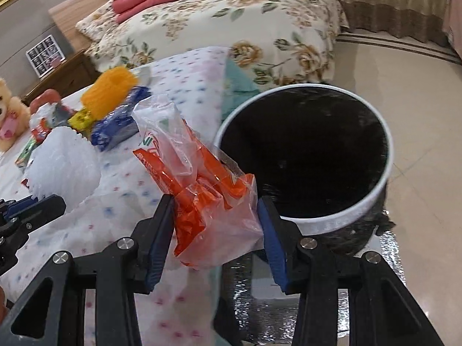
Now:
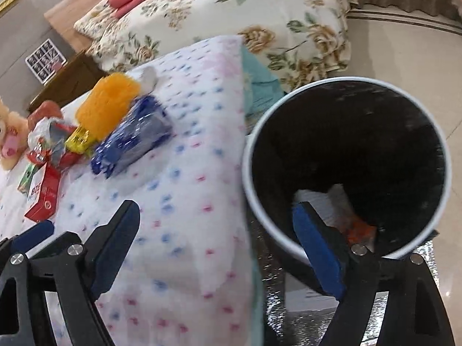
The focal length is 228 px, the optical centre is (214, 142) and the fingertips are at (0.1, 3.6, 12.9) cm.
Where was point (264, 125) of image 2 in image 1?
[236, 117]
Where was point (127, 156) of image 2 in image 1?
[122, 132]
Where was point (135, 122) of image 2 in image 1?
[131, 105]
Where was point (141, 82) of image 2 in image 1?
[138, 79]
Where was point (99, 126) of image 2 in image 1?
[100, 108]
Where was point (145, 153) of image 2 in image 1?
[136, 132]
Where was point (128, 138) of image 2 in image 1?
[125, 117]
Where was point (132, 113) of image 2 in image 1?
[130, 98]
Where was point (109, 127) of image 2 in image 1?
[109, 109]
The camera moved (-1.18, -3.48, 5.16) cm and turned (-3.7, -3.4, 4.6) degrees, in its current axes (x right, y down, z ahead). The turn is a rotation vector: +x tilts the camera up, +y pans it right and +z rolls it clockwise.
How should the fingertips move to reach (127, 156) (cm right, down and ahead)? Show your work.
Same point in image 1: (122, 132)
Lens distortion: small
With the camera's turn undone = (122, 132) rotated by (3.7, 3.4, -4.6) degrees = (136, 124)
Parallax in y = 124 − 156 = -32 px
Pixels from centre = 124 − 142 = -18 px
Depth = (focal length × move down − pixels from centre × move ahead) ÷ parallax = (228 × (-3.48) − (-18) × 5.16) ÷ (-32) = (-793.44 − (-92.88)) ÷ (-32) = -700.56 ÷ (-32) = 21.9 cm
Right of the camera ≈ -8.9 cm
Down from the camera ≈ 1.4 cm
From the fingertips = (right, down, depth) − fingertips = (-8.9, 1.4, 21.9) − (0.1, 3.6, 12.9) = (-9.0, -2.2, 9.0) cm
Is that point where the fingertips would close? no
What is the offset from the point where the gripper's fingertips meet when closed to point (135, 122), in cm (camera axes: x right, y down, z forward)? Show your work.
Same point in image 1: (131, 105)
Lens distortion: too large to triangulate
Depth ≈ 21.7 cm
Right of the camera ≈ -7.9 cm
Down from the camera ≈ -2.0 cm
From the fingertips = (right, down, depth) − fingertips = (-7.9, -2.0, 21.7) − (0.1, 3.6, 12.9) = (-8.0, -5.6, 8.8) cm
Is that point where the fingertips would close? no
